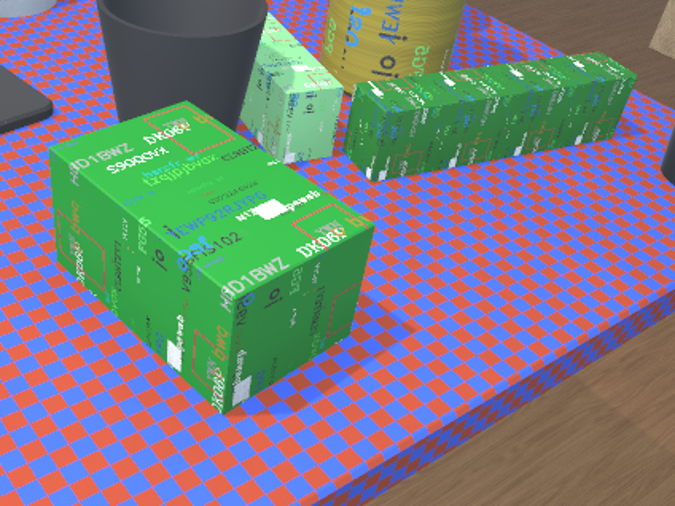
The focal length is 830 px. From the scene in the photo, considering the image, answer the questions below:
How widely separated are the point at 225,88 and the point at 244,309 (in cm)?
17.2

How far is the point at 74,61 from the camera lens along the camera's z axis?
1.816 feet

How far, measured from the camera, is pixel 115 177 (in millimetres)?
341

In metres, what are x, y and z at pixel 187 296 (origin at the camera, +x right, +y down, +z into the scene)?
(-0.059, 0.017, 0.318)

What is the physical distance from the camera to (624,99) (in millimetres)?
557

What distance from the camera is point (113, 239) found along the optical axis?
0.342 m

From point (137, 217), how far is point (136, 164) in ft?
0.124

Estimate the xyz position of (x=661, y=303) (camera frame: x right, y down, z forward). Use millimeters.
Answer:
(171, 27, 457)

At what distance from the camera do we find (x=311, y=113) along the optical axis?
18.78 inches

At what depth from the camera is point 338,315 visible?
36.4cm

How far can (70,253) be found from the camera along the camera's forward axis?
37.7 cm

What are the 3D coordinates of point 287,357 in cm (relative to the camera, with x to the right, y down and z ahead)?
(-2.1, 4.4, 34.9)

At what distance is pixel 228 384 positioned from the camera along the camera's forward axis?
324mm

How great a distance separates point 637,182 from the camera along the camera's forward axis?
536mm
